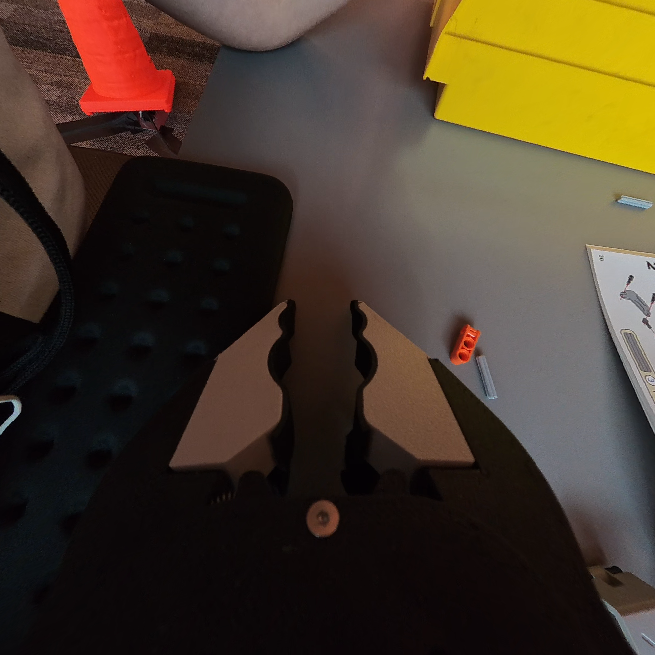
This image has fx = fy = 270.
Question: Give me the depth of the spot at pixel column 422, row 155.
(a) 20 cm
(b) 29 cm
Answer: (a) 20 cm

Question: Measure how far the spot at pixel column 632, row 156 and the spot at pixel column 289, row 296 are from each other.
(a) 27 cm
(b) 19 cm
(c) 9 cm
(d) 13 cm
Answer: (a) 27 cm

Question: How far back is the spot at pixel column 632, row 156 relative to the spot at pixel column 583, row 302, as seen by the camera?
Answer: 3 cm

Question: Let me know the depth of the spot at pixel column 441, row 90.
(a) 20 cm
(b) 9 cm
Answer: (a) 20 cm

